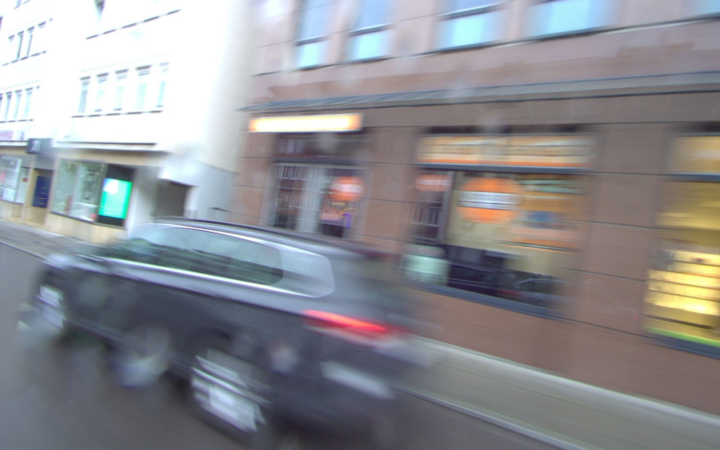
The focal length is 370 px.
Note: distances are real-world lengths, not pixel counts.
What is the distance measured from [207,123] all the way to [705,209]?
44.5 ft

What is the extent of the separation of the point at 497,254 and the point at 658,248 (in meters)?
2.00

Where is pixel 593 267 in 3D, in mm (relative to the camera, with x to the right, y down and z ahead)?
(3128, 417, 5000)

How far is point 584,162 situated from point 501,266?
6.11ft

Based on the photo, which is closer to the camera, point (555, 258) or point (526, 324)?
point (526, 324)

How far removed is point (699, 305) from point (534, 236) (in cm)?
1036

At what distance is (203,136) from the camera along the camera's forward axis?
1121cm

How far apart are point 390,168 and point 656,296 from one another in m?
4.26

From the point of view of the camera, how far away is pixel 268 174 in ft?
27.6

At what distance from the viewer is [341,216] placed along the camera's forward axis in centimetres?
1199

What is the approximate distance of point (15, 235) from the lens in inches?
471

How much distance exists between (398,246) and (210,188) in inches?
301

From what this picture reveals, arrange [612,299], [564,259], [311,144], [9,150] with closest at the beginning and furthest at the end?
[612,299] → [564,259] → [311,144] → [9,150]

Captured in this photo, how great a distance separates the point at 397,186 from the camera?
6590 millimetres

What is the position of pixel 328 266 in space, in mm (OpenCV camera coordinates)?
(-232, 211, 2578)

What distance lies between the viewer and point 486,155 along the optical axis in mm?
6013

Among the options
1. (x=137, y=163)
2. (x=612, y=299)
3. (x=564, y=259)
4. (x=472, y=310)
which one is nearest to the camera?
(x=612, y=299)

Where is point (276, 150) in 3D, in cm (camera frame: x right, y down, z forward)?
(-195, -185, 844)

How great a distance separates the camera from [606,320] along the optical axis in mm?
4867

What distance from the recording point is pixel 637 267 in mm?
4736

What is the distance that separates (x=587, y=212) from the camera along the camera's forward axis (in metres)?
5.07

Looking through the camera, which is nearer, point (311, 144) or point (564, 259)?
point (564, 259)

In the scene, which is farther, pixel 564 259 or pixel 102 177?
pixel 102 177
